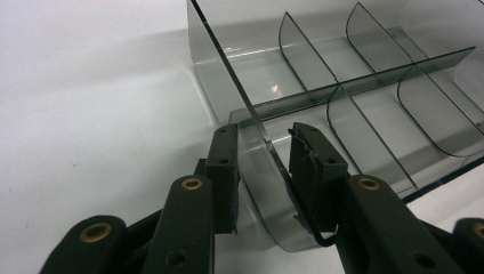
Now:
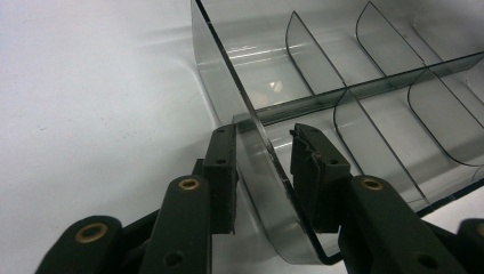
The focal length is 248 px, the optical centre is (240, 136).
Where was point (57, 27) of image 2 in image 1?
[95, 60]
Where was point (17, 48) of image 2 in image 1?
[57, 83]
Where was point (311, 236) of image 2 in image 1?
on the gripper
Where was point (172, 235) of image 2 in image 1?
on the gripper
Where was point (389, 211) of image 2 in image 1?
on the gripper
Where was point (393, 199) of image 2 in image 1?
on the gripper
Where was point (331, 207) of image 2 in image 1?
on the gripper
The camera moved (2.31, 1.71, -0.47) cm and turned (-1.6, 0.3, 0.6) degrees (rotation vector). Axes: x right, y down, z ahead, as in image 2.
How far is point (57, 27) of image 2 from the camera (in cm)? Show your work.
In image 1: (95, 60)
Lens distortion: small
Without the rotation = (95, 60) rotated by (1.6, -0.3, -0.6) degrees = (91, 54)
Disparity in x = 91 − 57 = 34 px
Pixels from centre = 91 − 240 = -149 px
Depth = (focal length × move right − pixels from centre × move ahead) ÷ disparity = (248 × 2.31 − (-149) × (-0.47)) ÷ 34 = (572.88 − 70.03) ÷ 34 = 502.85 ÷ 34 = 14.8 cm
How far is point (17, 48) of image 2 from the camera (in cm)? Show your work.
In image 1: (57, 83)
Lens distortion: small
Without the rotation = (57, 83) rotated by (1.6, -0.3, -0.6) degrees = (53, 77)
Disparity in x = 53 − 17 = 36 px
Pixels from centre = 53 − 240 = -187 px
Depth = (focal length × move right − pixels from centre × move ahead) ÷ disparity = (248 × 2.31 − (-187) × (-0.47)) ÷ 36 = (572.88 − 87.89) ÷ 36 = 484.99 ÷ 36 = 13.5 cm
